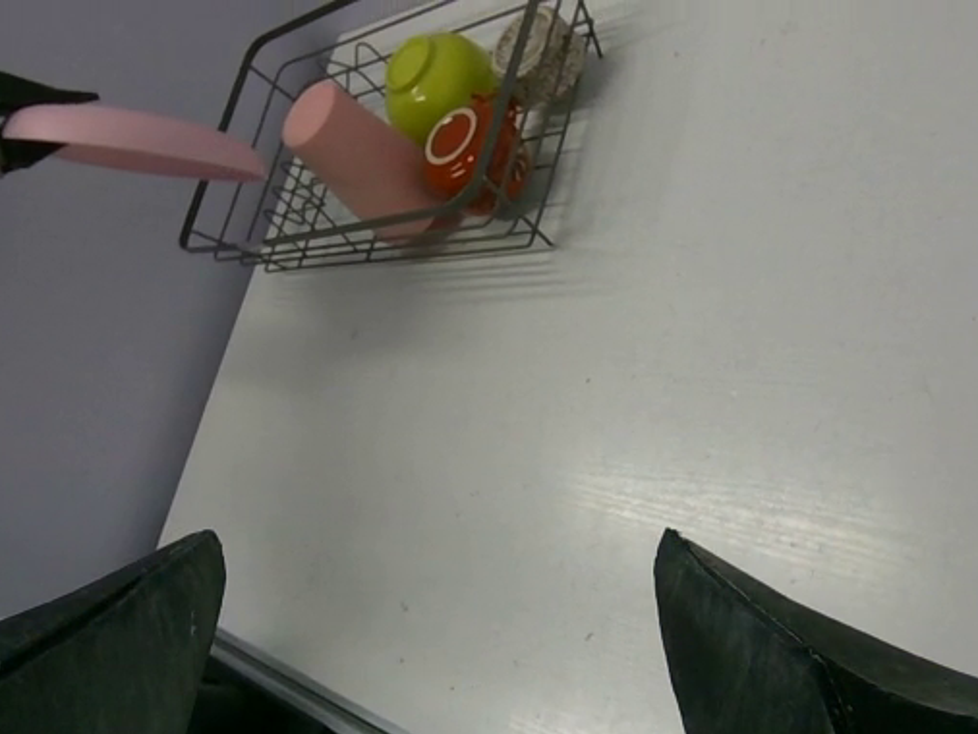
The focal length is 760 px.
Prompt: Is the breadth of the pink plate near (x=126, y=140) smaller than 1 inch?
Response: no

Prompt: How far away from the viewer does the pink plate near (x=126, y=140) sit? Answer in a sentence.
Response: Relative to the camera, the pink plate near (x=126, y=140) sits at a depth of 21.2 inches.

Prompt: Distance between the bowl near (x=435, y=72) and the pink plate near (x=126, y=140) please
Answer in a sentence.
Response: The distance of the bowl near (x=435, y=72) from the pink plate near (x=126, y=140) is about 10.3 inches.

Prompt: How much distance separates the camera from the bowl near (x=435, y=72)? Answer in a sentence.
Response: The bowl near (x=435, y=72) is at a depth of 25.2 inches.

